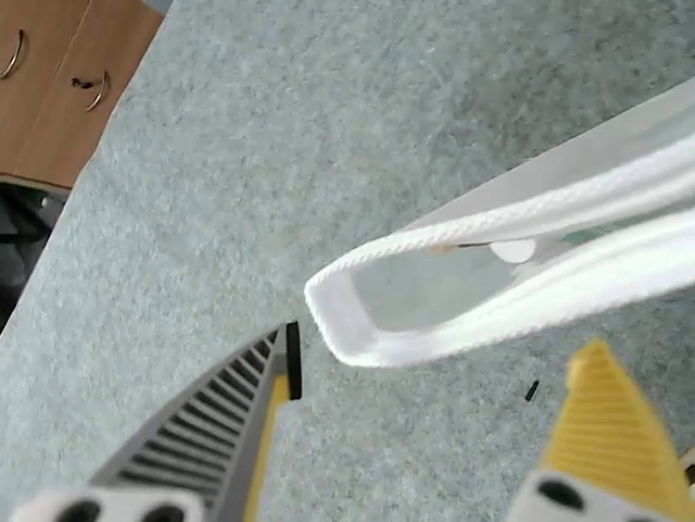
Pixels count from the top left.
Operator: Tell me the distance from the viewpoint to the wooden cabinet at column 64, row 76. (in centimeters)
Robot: Depth: 124.9 centimeters.
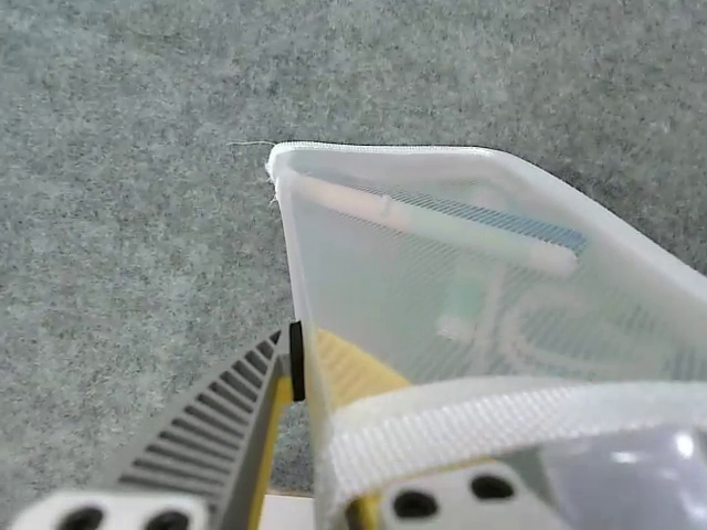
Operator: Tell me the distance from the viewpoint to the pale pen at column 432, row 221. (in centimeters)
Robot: Depth: 19.7 centimeters.
